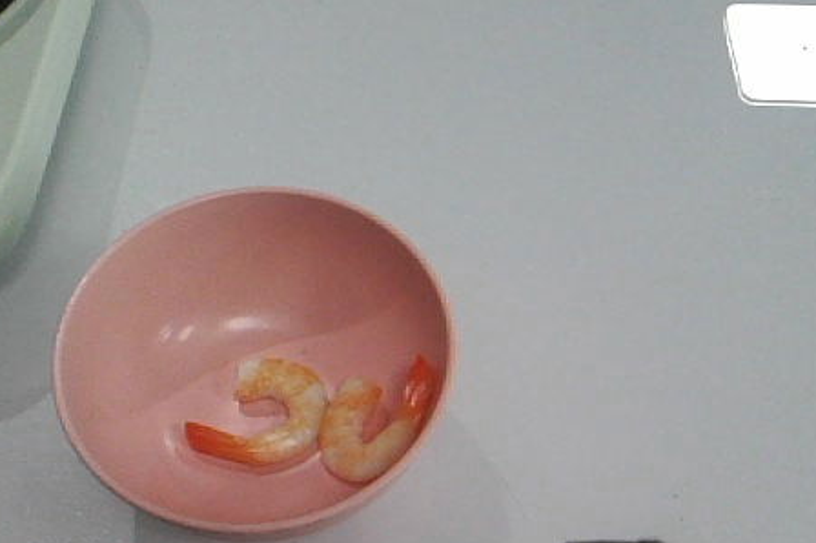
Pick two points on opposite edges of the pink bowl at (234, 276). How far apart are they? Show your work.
Physical size ≈ 13.2 cm
Edges: (55, 360), (452, 360)
Size in pixels = 452 − 55 = 397 px
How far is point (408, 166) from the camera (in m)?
0.415
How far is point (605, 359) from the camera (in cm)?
36.1
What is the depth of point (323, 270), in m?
0.345
